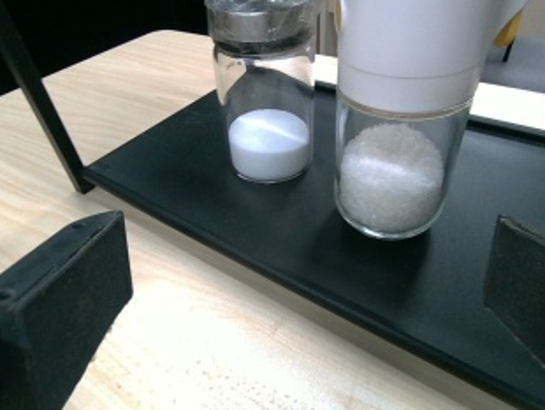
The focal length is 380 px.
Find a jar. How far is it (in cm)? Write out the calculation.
Position in the image: (268, 101)
Edge pixels: (217, 85), (313, 85)
Size in the image = 313 − 217 = 96 px
Real size ≈ 5.6 cm
Depth = focal length × real size / size in the image = 380 × 5.6 / 96 = 22.2 cm
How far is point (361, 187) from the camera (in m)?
0.188
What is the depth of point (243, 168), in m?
0.252
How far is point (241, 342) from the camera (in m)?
0.181
